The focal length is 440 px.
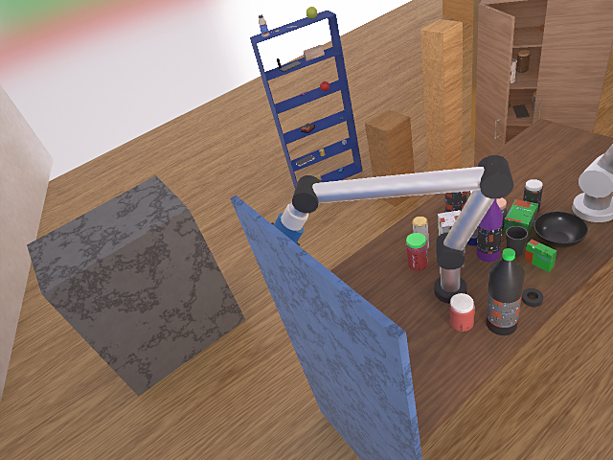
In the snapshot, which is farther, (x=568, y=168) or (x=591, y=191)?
(x=568, y=168)

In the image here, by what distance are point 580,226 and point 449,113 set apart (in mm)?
1162

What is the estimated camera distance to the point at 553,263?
1437 mm

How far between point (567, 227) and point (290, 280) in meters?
1.035

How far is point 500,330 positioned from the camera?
1.304 m

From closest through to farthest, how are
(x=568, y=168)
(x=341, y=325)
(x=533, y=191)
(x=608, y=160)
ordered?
(x=341, y=325)
(x=608, y=160)
(x=533, y=191)
(x=568, y=168)

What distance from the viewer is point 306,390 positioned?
2.229 meters

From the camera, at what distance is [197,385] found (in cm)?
239.5

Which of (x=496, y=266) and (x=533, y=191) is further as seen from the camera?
(x=533, y=191)

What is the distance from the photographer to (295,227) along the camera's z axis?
1.371 metres

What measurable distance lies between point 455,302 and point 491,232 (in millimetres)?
295

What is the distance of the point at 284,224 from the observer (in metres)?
1.374

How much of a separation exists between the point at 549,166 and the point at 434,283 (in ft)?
2.615

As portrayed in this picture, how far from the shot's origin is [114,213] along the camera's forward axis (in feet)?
7.250

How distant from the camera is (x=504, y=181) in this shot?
110.1 cm

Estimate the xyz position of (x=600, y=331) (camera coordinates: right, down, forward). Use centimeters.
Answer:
(141.6, 48.7, 211.7)

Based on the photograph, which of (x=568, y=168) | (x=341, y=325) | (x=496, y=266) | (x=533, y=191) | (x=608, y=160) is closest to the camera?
(x=341, y=325)

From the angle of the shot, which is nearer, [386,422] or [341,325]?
[341,325]

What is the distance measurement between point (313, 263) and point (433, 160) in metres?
1.971

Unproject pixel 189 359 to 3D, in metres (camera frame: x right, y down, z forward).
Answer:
(-0.676, 0.748, 2.530)

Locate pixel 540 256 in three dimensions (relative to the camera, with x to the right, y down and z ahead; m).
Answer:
(0.767, 0.086, 1.437)

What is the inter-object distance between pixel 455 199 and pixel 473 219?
457mm

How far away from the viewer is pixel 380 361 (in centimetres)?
96.6
